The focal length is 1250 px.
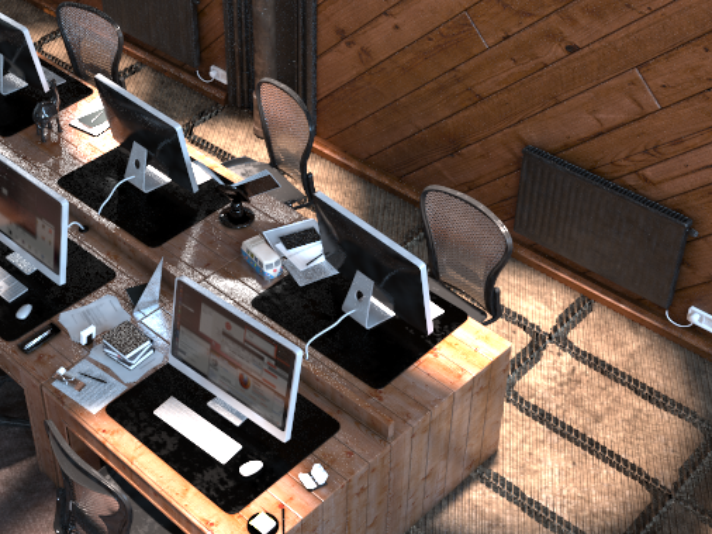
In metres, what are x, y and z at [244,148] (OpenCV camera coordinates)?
(-0.76, -0.80, 8.38)

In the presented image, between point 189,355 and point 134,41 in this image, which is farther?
point 134,41

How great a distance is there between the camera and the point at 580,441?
21.5 ft

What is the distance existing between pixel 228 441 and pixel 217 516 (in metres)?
0.37

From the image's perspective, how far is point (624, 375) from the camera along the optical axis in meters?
6.91

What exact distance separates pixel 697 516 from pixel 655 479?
26 cm

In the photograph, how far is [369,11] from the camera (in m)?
7.42

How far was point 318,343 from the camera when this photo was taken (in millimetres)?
5952

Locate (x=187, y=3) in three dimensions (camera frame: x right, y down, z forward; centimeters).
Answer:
(-115, -180, 840)

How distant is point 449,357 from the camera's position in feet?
19.4

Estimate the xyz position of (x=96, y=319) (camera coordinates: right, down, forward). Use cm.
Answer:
(-126, 26, 603)

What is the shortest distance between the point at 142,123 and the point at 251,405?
185 centimetres

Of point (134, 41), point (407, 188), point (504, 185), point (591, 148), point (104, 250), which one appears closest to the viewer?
point (104, 250)

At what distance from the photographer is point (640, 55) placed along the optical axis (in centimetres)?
633

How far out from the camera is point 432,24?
23.4ft

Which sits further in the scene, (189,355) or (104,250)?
(104,250)

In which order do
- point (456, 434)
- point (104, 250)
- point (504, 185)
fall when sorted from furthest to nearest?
point (504, 185) → point (104, 250) → point (456, 434)

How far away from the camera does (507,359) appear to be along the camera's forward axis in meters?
6.04

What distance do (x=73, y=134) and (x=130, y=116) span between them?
30.6 inches

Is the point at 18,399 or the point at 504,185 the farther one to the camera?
the point at 504,185

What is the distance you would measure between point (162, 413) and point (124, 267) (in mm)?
1046

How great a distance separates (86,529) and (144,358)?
0.89 m

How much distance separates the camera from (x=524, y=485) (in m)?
6.32
